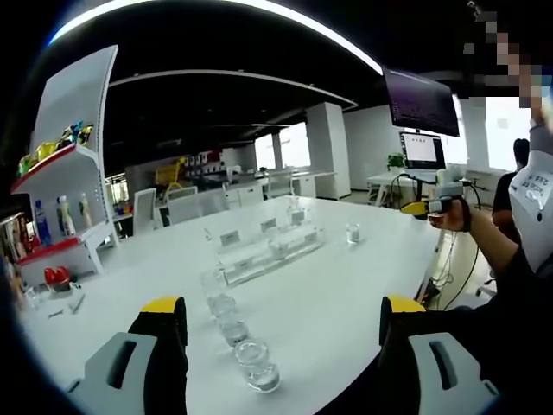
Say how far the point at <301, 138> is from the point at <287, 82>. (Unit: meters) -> 2.477 meters.
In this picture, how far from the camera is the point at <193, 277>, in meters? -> 0.452 meters.
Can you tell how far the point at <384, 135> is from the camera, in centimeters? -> 417.2 centimeters.
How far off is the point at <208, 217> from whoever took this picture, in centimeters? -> 115.2 centimeters.
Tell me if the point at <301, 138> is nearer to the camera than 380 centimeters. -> No.
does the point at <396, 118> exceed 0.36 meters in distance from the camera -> Yes.
